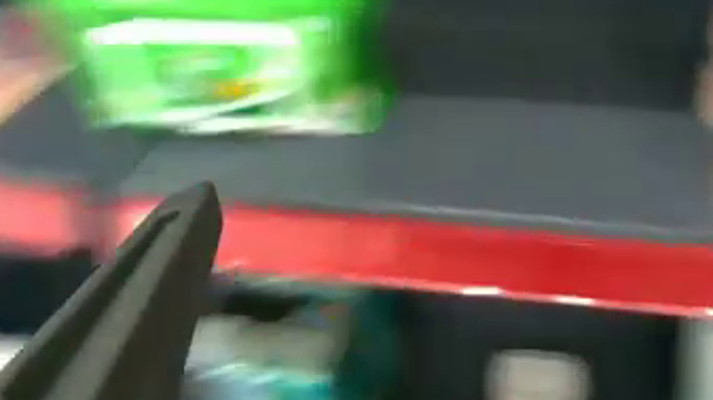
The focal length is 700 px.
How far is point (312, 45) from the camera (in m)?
0.419
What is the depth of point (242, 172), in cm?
43.9
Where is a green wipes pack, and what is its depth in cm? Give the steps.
Location: (218, 45)
Edges: (66, 46), (375, 46)
Size in pixels = 375 - 66 = 309 px
Physical size ≈ 20.0 cm
Depth = focal length · physical size / size in pixels = 700 · 20.0 / 309 = 45.3 cm
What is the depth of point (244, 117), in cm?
45.7
